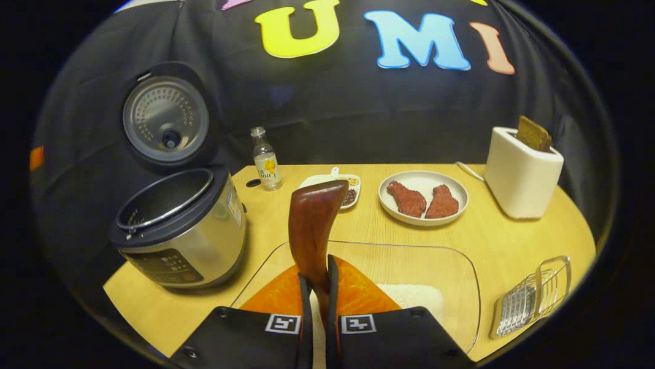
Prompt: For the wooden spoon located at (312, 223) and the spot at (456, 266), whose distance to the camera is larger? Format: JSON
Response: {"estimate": "spot at (456, 266)"}

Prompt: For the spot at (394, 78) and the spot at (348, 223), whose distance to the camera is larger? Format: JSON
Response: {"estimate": "spot at (394, 78)"}

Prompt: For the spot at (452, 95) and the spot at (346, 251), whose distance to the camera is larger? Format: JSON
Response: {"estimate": "spot at (452, 95)"}

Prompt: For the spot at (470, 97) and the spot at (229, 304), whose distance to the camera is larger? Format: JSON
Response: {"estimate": "spot at (470, 97)"}

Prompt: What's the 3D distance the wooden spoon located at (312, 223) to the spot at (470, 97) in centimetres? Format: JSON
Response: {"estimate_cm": 82.5}

